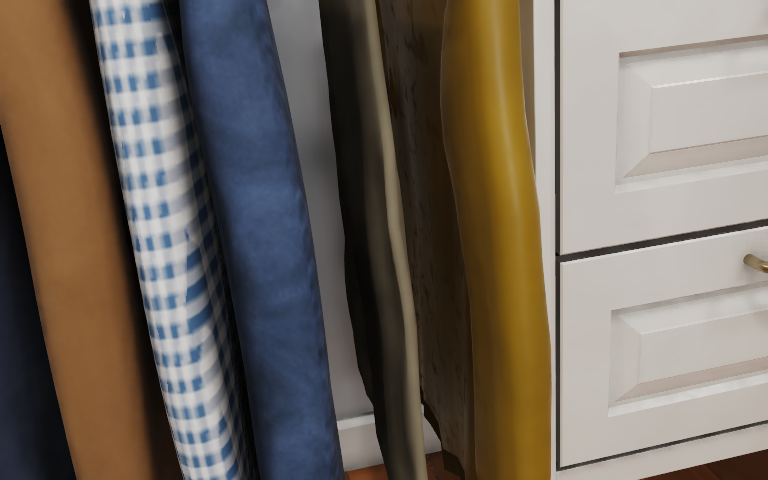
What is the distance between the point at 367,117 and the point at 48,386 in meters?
0.309

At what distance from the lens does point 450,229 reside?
2.129 feet

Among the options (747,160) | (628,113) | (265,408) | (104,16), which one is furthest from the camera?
(747,160)

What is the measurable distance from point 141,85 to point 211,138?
5.3 centimetres

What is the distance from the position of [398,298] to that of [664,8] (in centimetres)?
34.7

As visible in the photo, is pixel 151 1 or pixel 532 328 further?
pixel 532 328

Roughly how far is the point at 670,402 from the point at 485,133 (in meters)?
0.453

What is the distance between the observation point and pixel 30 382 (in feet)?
1.492

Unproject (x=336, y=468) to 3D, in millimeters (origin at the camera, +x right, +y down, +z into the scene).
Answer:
(-37, 176, 514)

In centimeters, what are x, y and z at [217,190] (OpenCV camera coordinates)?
(-11.5, -3.4, 46.2)

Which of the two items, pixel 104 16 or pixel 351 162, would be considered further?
pixel 351 162

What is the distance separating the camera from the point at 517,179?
47.0 cm

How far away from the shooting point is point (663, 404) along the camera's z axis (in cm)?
74.7

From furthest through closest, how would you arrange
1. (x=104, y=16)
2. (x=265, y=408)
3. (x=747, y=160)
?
(x=747, y=160) → (x=265, y=408) → (x=104, y=16)

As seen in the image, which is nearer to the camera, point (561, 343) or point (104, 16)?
point (104, 16)

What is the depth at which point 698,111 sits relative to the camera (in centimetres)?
63.1

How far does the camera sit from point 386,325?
2.013 ft

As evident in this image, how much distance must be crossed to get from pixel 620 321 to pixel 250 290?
16.58 inches

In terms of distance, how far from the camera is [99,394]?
0.445m

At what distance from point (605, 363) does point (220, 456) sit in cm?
42.3

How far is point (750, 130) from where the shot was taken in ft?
2.132

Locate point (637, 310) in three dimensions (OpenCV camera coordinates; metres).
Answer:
(0.268, 0.074, 0.705)

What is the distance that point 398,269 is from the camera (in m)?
0.554
